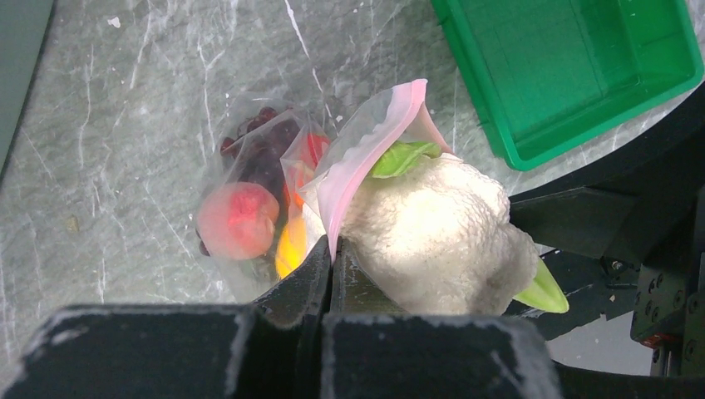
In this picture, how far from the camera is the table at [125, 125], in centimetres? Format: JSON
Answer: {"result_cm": 39.3}
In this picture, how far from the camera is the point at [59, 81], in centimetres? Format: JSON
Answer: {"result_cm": 38.0}
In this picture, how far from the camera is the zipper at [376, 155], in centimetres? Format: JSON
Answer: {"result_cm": 13.8}
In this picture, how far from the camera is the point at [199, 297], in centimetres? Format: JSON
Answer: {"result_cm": 42.5}
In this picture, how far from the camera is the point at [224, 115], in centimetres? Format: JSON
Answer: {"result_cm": 40.4}
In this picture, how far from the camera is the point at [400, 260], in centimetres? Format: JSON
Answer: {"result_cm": 14.4}
